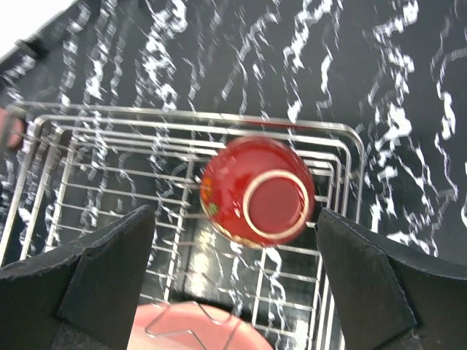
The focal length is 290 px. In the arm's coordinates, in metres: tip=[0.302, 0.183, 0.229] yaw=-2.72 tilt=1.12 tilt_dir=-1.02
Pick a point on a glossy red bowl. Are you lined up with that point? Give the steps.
Glossy red bowl: at (256, 191)
Where the gripper would land if lowered vertically: (264, 226)
Error right in the image ≈ -0.005 m
Error up in the image ≈ 0.028 m
Image right, in the arm's axes = (cos(yaw), sin(yaw)) = (cos(-2.72), sin(-2.72)) = (-0.912, -0.409)
Image up, in the arm's axes = (-sin(yaw), cos(yaw)) = (0.409, -0.912)
Move = error right * image right + error up * image up = -0.005 * (-0.912, -0.409) + 0.028 * (0.409, -0.912) = (0.016, -0.023) m
Goal = tip + move = (0.302, 0.183) + (0.016, -0.023) = (0.318, 0.160) m
Length of the move = sqrt(0.016^2 + (-0.023)^2) = 0.028 m
Lined up (within 0.02 m)? 0.028 >= 0.02, so no
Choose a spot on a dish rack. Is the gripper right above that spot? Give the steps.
Dish rack: at (95, 120)
Where the gripper would land if lowered vertically: (264, 226)
Error right in the image ≈ -0.275 m
Error up in the image ≈ 0.175 m
Image right, in the arm's axes = (cos(yaw), sin(yaw)) = (cos(-2.72), sin(-2.72)) = (-0.912, -0.409)
Image up, in the arm's axes = (-sin(yaw), cos(yaw)) = (0.409, -0.912)
Move = error right * image right + error up * image up = -0.275 * (-0.912, -0.409) + 0.175 * (0.409, -0.912) = (0.322, -0.047) m
Goal = tip + move = (0.302, 0.183) + (0.322, -0.047) = (0.624, 0.136) m
Length of the move = sqrt(0.322^2 + (-0.047)^2) = 0.325 m
Lined up (within 0.02 m)? 0.325 >= 0.02, so no
